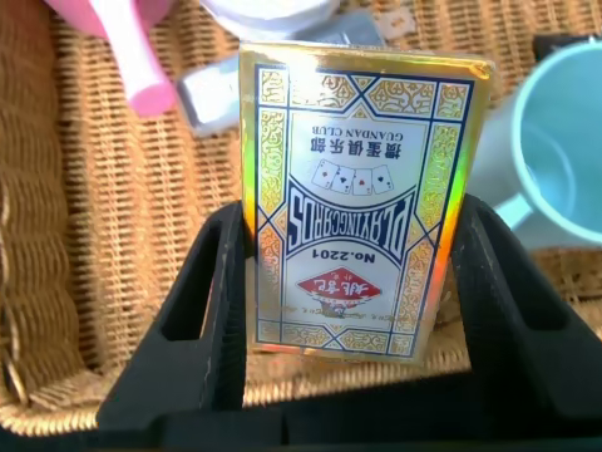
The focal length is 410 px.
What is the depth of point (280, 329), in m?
0.126
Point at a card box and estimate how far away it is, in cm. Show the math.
Pixel: (351, 207)
Endpoints: (243, 193), (458, 211)
Span in the image = √((458 − 243)² + (211 − 193)²) = 216 px
True span ≈ 5.6 cm
Depth = focal length × true span / span in the image = 410 × 5.6 / 216 = 10.6 cm
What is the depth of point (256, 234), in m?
0.112
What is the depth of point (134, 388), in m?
0.067
